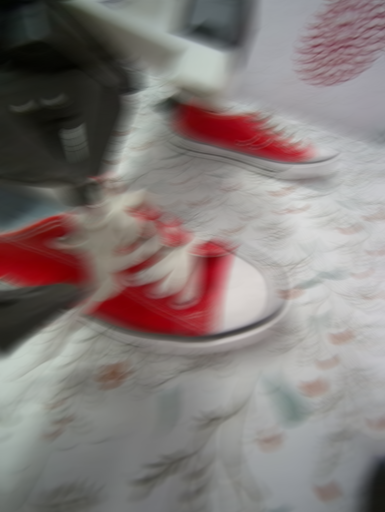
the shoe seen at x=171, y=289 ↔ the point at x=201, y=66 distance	12.4 centimeters.
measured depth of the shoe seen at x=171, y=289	13.7 centimeters.
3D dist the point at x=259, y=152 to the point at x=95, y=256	30.0 centimeters.
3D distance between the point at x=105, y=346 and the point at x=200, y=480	9.0 centimeters.
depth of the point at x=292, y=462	14.6 centimeters.
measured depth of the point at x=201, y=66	10.1 centimeters.
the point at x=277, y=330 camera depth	19.3 centimeters.
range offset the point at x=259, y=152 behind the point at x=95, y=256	20.6 centimeters.
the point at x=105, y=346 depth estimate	15.8 centimeters.
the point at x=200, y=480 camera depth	13.3 centimeters.
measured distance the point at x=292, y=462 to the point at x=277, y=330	7.9 centimeters.
